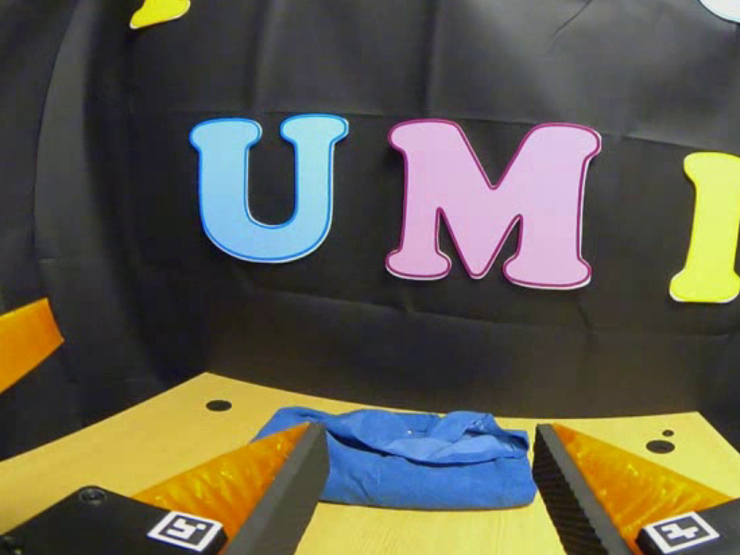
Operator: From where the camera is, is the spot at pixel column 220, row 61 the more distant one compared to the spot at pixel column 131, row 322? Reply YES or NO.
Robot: NO
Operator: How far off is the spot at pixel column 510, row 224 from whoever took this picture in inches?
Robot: approximately 27.1 inches
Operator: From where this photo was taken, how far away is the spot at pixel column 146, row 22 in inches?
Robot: approximately 28.2 inches
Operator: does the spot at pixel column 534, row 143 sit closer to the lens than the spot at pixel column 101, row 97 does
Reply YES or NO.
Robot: YES
